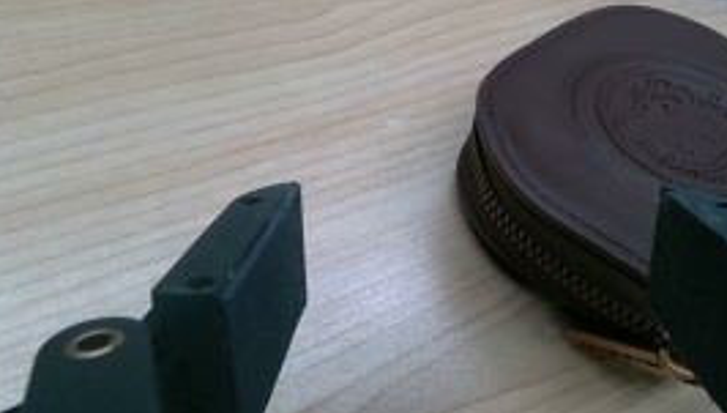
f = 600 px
Comparing how far the spot at column 99, row 184 and the spot at column 665, row 400 are from the camera, the nearer is the spot at column 665, row 400.
The camera sees the brown zip pouch located at column 662, row 138 at a depth of 5 in.
Seen from the camera, the spot at column 515, row 296 lies at a depth of 6 in.
The image puts the spot at column 176, row 403 at a depth of 3 in.
The distance between the lens and the spot at column 449, row 77 is 7 in.
The camera depth at the spot at column 173, row 217 is 6 in.
